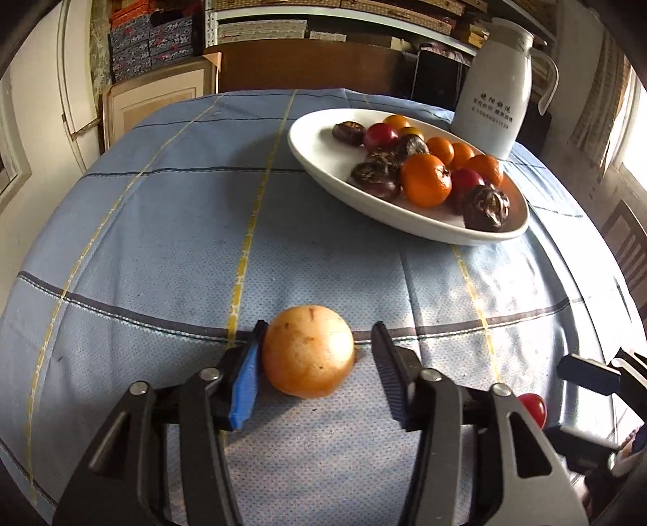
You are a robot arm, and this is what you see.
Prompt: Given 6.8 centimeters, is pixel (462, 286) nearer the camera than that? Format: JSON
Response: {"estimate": false}

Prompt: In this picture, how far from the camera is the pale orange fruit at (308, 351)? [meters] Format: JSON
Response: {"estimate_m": 0.093}

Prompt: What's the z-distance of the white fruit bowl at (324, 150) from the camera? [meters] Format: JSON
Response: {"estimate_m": 0.243}

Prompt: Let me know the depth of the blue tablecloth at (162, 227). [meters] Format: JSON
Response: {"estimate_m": 0.170}

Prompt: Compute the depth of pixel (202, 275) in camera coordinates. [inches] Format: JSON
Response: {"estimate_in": 5.8}

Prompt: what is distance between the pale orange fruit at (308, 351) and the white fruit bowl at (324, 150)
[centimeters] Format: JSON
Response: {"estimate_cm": 21.6}

